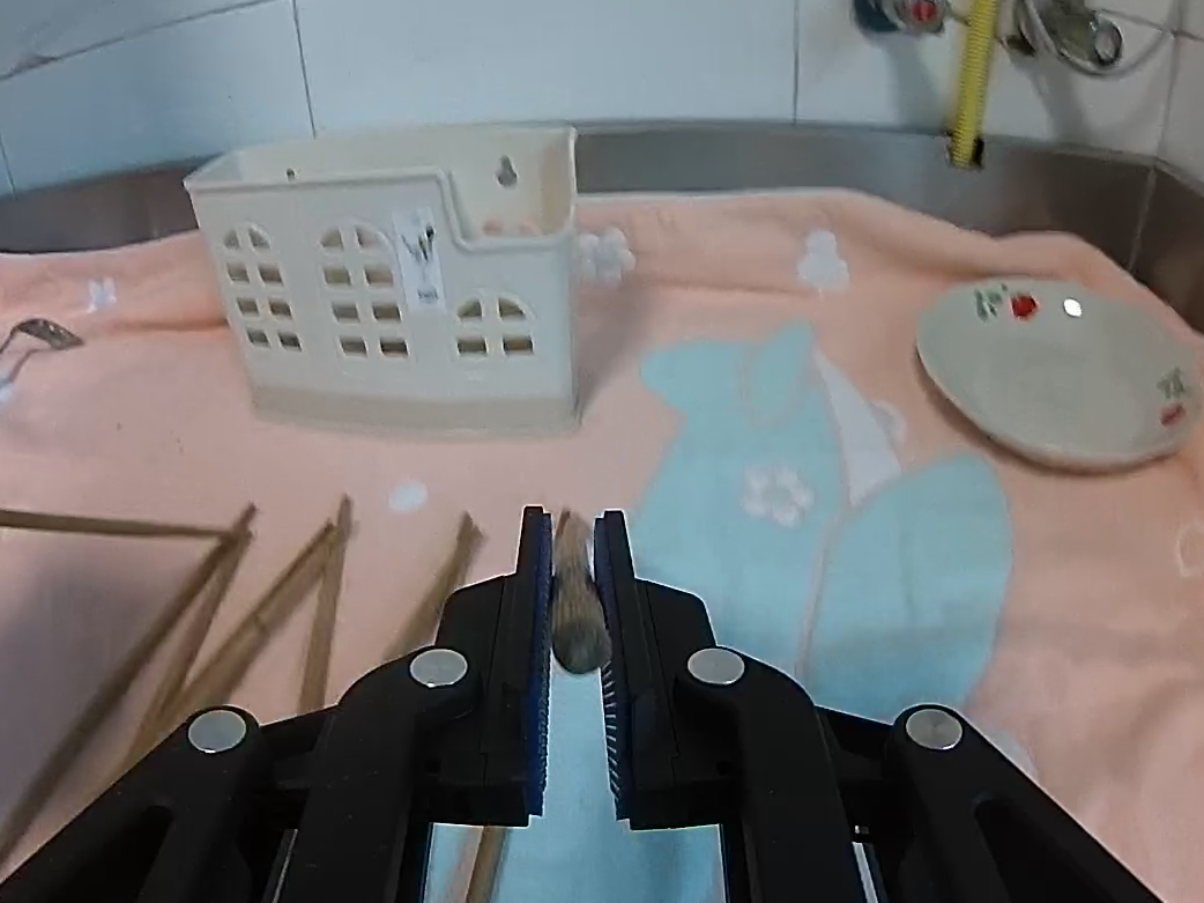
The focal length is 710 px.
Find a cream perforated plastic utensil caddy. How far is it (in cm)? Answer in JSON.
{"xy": [394, 273], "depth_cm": 31.7}
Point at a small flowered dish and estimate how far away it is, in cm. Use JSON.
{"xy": [1062, 372], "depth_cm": 35.2}
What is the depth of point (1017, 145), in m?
0.402
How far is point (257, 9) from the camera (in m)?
0.416
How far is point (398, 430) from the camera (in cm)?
36.7
